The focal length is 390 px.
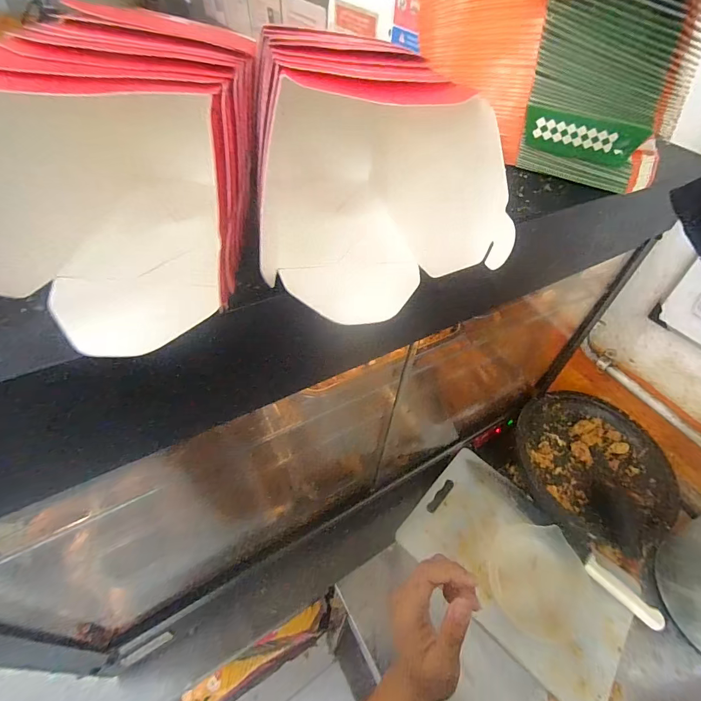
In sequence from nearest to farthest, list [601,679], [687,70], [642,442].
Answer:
1. [687,70]
2. [601,679]
3. [642,442]

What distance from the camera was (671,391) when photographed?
680 mm

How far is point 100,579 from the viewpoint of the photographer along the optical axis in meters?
0.529

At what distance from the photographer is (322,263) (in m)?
0.250

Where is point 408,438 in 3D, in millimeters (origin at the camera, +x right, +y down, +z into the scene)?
(111, 162, 717)

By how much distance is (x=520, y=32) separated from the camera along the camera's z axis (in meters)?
0.309

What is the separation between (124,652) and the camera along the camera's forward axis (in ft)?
1.748

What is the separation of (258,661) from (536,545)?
0.747m

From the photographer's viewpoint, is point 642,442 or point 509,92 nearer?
point 509,92

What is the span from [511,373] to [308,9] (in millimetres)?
1233

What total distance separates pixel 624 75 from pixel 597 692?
74.9 centimetres

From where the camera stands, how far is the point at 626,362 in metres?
0.727

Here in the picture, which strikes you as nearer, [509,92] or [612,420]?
[509,92]

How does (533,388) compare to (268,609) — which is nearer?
(268,609)

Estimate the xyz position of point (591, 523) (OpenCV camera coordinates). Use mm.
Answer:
(416, 296, 649)

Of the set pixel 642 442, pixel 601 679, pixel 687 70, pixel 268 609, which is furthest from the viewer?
pixel 642 442

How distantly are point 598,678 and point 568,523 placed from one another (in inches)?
7.76

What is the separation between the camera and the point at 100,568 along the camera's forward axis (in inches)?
20.70

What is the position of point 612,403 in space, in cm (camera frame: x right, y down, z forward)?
(56.3, 11.2, 79.4)

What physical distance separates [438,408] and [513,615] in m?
0.339

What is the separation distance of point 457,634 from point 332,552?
0.449m

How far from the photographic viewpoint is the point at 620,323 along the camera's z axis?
2.344 ft

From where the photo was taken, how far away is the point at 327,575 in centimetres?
71.2
